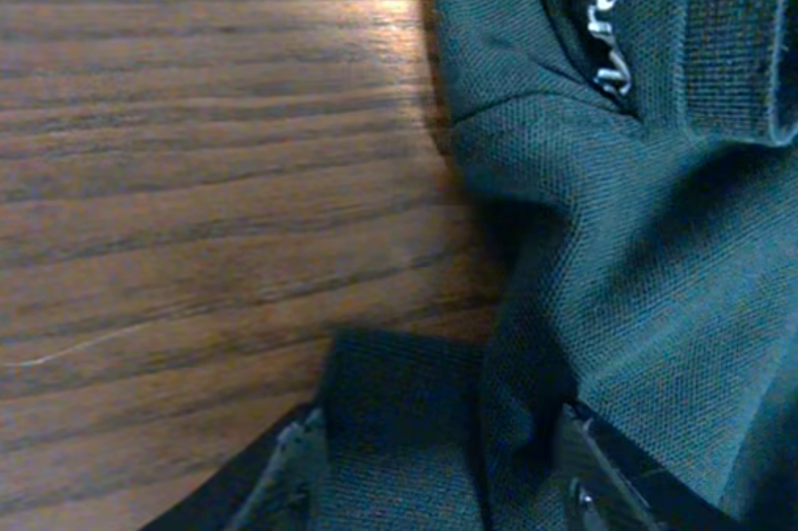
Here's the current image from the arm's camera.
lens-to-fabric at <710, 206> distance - 0.103 m
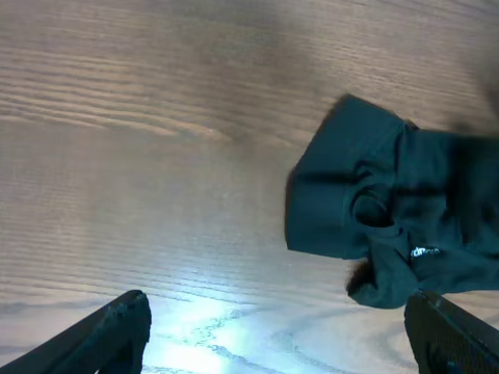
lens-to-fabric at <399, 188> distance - 0.396 m
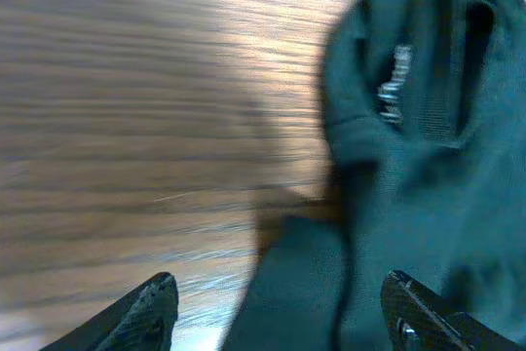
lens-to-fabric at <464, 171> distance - 0.190 m
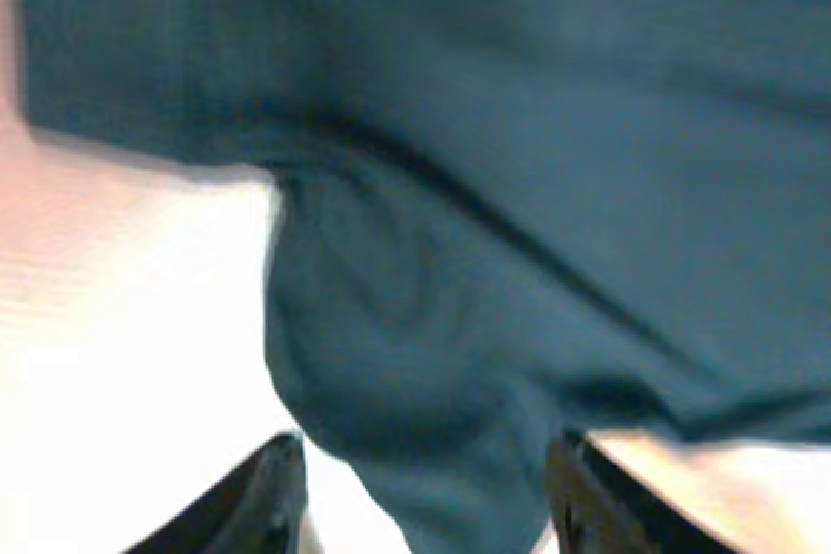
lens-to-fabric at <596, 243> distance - 0.276 m
